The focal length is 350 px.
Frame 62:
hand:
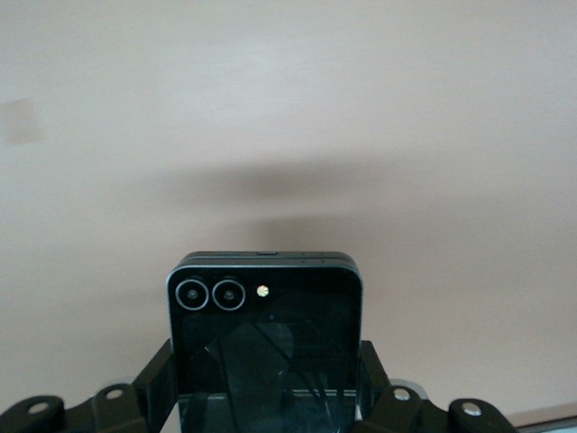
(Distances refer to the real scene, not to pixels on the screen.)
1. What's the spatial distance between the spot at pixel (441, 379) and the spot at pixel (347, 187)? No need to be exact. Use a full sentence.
The distance from the spot at pixel (441, 379) to the spot at pixel (347, 187) is 21 centimeters.
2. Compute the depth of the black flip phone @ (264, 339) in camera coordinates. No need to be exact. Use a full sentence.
In this image, the depth of the black flip phone @ (264, 339) is roughly 13 centimeters.
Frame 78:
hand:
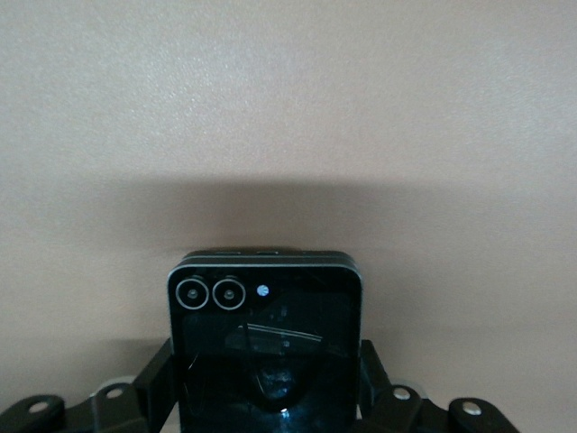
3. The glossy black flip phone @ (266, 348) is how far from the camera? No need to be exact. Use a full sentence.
The camera is separated from the glossy black flip phone @ (266, 348) by 13 centimeters.
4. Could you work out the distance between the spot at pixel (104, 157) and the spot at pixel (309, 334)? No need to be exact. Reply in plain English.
Straight-line distance, the spot at pixel (104, 157) to the spot at pixel (309, 334): 11 centimeters.
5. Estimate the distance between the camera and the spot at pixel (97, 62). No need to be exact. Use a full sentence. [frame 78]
Looking through the camera, the spot at pixel (97, 62) is about 13 centimeters away.
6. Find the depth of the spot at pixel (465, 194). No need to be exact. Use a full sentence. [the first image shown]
The camera is separated from the spot at pixel (465, 194) by 29 centimeters.
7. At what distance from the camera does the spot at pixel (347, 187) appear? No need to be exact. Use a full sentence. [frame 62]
The distance between the camera and the spot at pixel (347, 187) comes out to 28 centimeters.
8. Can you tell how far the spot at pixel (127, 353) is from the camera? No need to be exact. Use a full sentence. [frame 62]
The depth at the spot at pixel (127, 353) is 30 centimeters.
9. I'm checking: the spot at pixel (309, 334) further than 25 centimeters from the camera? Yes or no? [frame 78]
no
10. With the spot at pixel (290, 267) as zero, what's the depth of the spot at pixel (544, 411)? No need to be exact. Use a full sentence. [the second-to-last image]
From the viewpoint, the spot at pixel (544, 411) is farther than the spot at pixel (290, 267) by approximately 23 centimeters.
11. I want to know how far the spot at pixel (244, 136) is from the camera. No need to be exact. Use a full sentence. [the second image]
The z-distance from the camera to the spot at pixel (244, 136) is 14 centimeters.
